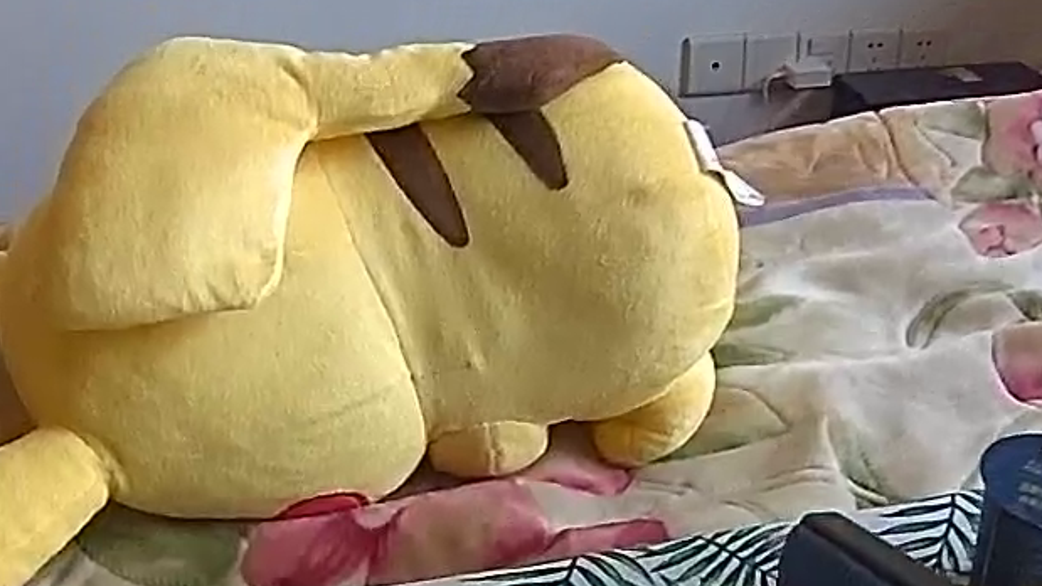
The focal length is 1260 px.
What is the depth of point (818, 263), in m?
0.807
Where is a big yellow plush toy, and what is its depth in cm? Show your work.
Pixel: (292, 273)
Opposite edges: (241, 43), (344, 491)
Size in the image = sqrt((344 - 241)^2 + (491 - 43)^2) = 460 px
True size: about 22.1 cm
Depth = focal length * true size / size in the image = 1260 * 22.1 / 460 = 60.5 cm
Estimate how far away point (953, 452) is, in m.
0.622
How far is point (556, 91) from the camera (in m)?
0.619
